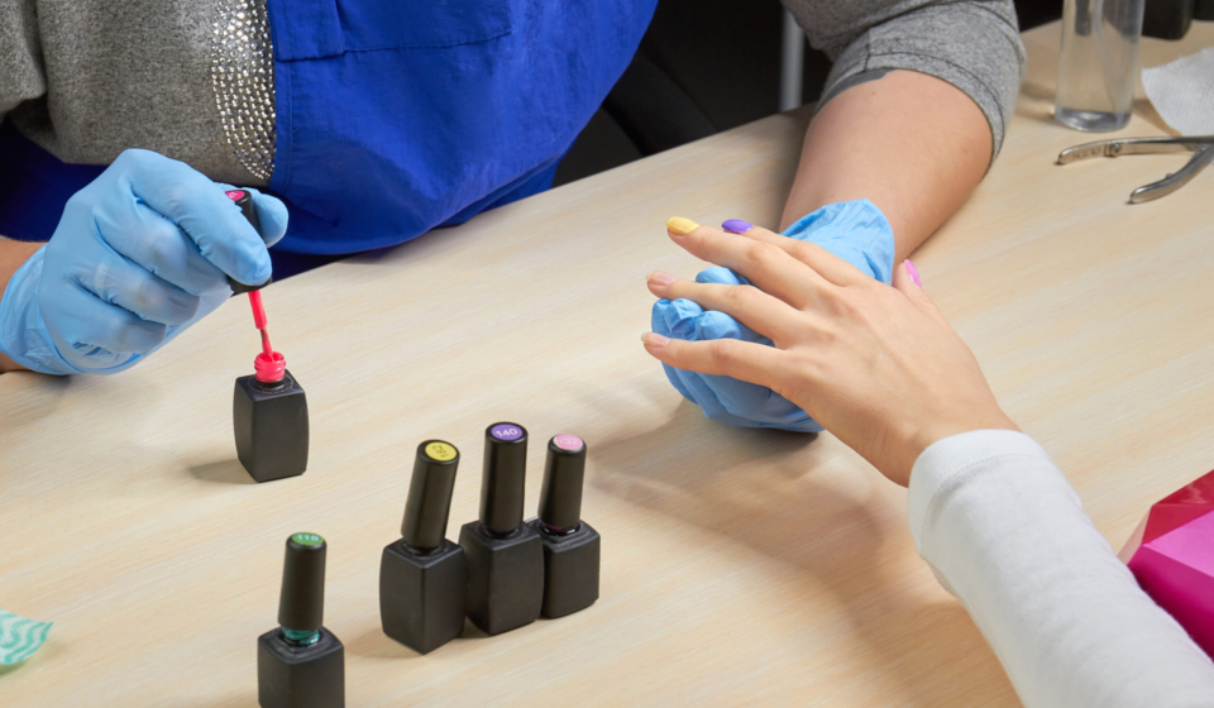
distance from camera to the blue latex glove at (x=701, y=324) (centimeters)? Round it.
63
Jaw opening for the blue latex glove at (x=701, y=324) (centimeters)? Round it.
10
